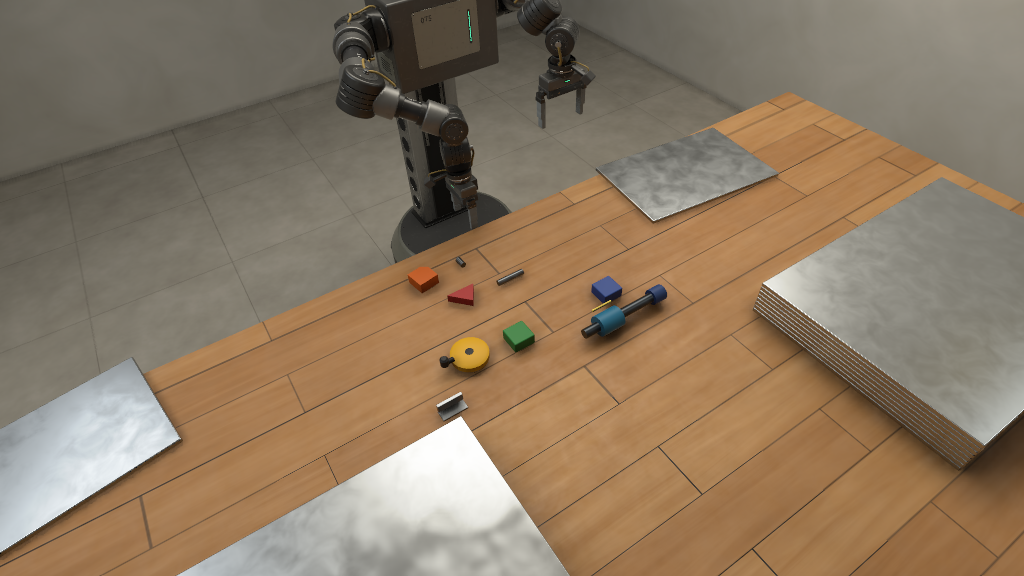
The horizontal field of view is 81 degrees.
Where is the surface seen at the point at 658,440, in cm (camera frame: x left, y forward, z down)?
(-29.5, 119.9, 30.7)

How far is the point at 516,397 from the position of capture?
1.28m

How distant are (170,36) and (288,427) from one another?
3.02 meters

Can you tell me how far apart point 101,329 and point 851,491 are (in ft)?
8.94

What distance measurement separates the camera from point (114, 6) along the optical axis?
3094 millimetres

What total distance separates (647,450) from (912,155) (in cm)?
138.1

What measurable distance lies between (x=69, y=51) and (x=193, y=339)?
1884mm

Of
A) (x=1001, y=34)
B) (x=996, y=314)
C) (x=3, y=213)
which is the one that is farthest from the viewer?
(x=3, y=213)

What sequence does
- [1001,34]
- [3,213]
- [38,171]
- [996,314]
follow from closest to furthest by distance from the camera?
1. [996,314]
2. [1001,34]
3. [3,213]
4. [38,171]

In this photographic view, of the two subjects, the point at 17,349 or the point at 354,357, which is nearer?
the point at 354,357

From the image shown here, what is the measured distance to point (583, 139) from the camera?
334.4 centimetres

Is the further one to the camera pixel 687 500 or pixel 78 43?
pixel 78 43

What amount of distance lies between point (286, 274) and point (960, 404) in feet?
7.99

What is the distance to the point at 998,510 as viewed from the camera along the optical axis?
1075mm

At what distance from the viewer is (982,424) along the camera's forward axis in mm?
1090

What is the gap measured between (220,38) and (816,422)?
3.64 meters

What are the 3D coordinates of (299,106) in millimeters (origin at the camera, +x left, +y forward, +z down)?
(1332, 3735, -1138)

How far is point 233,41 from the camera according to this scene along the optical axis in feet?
11.47

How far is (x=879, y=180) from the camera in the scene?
176.1 cm

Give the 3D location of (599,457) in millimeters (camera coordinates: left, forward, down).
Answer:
(-173, 1178, 335)

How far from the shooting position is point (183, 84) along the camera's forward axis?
348.7 cm

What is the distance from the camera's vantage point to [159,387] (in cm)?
134.0

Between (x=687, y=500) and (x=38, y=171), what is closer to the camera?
(x=687, y=500)
